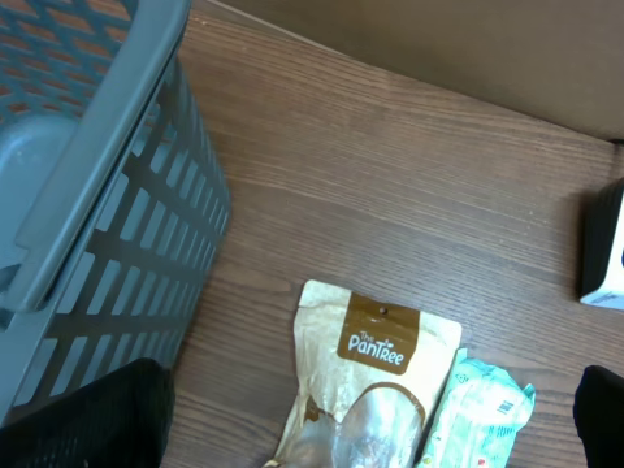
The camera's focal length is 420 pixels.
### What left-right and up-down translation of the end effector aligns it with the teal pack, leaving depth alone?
103 mm to the right and 229 mm down, then it's aligned.

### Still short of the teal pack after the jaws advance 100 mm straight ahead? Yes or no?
Yes

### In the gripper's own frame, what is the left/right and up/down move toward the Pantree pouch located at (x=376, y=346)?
In the end effector's frame, pointing the fingers straight at the Pantree pouch located at (x=376, y=346) calls for a shift of 5 mm to the right and 177 mm down.

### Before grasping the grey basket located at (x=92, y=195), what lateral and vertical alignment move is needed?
98 mm to the left and 19 mm up.

